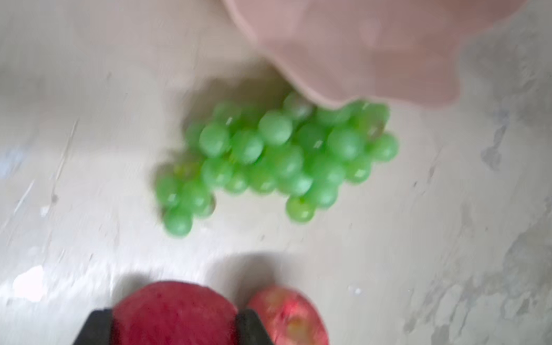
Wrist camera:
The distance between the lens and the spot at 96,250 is 20.1 centimeters.
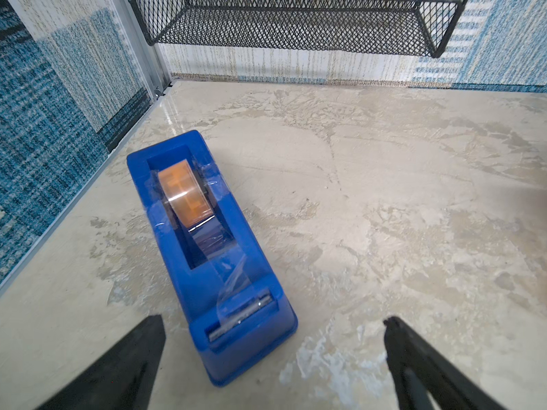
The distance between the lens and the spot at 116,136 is 36.3 centimeters.
